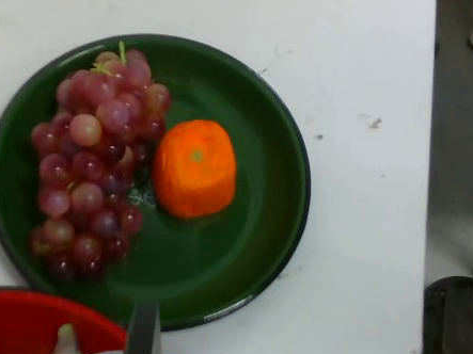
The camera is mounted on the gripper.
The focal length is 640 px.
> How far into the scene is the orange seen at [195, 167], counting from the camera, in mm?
Around 428 mm.
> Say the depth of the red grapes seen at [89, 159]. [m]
Maybe 0.406 m.
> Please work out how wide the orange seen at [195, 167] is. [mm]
I'd put it at 56 mm.
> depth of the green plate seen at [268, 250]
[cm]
I'd say 44.7 cm.
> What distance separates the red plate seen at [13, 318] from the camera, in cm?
40.8 cm, roughly.
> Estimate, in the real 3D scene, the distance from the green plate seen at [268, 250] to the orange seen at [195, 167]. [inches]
They're about 3.0 in apart.
